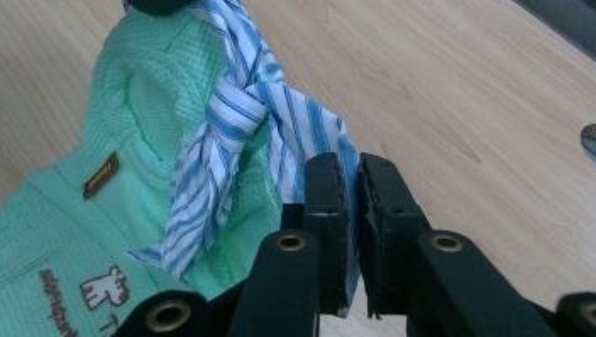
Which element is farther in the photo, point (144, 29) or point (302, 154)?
point (144, 29)

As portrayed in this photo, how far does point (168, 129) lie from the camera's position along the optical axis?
156 mm

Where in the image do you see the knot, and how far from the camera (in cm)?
(237, 102), 10.2 cm

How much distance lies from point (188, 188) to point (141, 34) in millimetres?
73

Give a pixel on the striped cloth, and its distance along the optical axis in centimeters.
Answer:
[342,156], 9.2 centimeters

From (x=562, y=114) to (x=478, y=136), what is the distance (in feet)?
0.29

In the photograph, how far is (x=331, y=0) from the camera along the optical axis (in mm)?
328

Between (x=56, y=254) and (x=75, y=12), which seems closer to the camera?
(x=56, y=254)

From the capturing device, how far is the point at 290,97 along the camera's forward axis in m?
0.10

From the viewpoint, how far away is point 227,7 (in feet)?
0.43

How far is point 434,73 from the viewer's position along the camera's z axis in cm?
30.0

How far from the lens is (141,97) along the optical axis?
6.26 inches

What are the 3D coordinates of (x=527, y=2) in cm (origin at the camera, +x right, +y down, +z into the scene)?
(81.7, -59.1, 124.8)

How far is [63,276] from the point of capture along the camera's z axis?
7.97 inches

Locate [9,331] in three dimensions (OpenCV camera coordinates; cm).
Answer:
(-14.2, 8.0, 19.0)

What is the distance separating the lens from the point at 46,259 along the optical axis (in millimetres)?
206

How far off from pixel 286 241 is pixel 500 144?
0.26 meters

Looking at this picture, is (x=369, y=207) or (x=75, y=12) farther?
(x=75, y=12)

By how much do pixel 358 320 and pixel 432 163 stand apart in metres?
0.12
